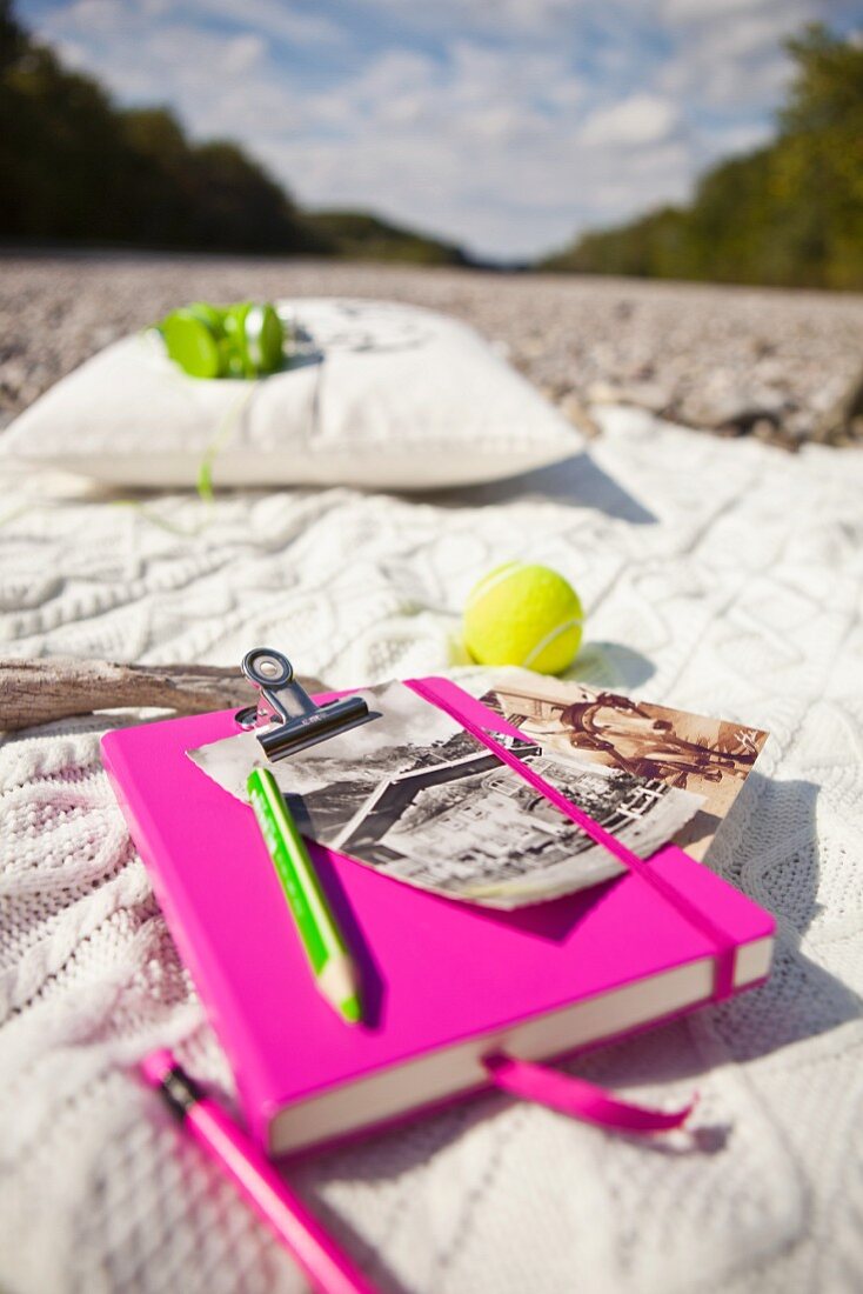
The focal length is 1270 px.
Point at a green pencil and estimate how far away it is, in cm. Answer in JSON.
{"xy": [306, 898], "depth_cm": 42.1}
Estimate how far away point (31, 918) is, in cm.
49.1
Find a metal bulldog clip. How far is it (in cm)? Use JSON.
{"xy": [293, 707], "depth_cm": 52.8}
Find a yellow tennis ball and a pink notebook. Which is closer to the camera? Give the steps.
Yellow tennis ball: at (523, 619), depth ≈ 71.2 cm
Pink notebook: at (408, 954), depth ≈ 41.5 cm
Comparison: 41.5 < 71.2
Closer: pink notebook
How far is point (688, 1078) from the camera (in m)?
0.427
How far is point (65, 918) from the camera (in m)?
0.487
